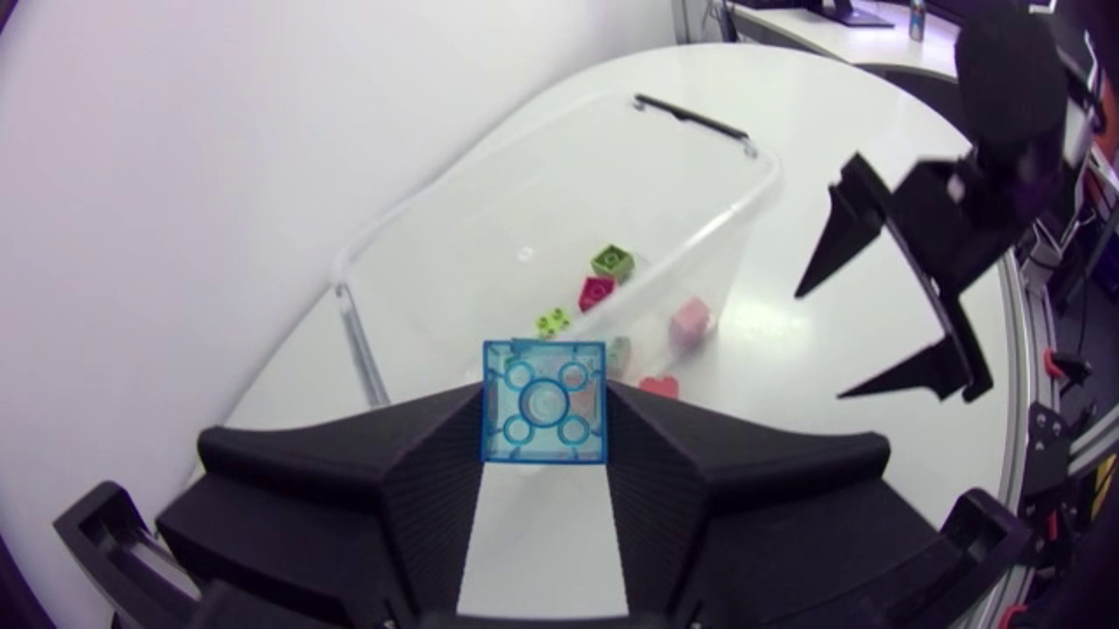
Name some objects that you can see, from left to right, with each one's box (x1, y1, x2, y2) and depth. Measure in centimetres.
1. clear plastic bin: [334, 94, 780, 402], 36.0 cm
2. green toy block: [537, 308, 570, 339], 36.7 cm
3. red toy block: [579, 276, 615, 313], 37.1 cm
4. green toy block: [591, 245, 635, 283], 39.1 cm
5. red toy block: [638, 376, 680, 398], 29.2 cm

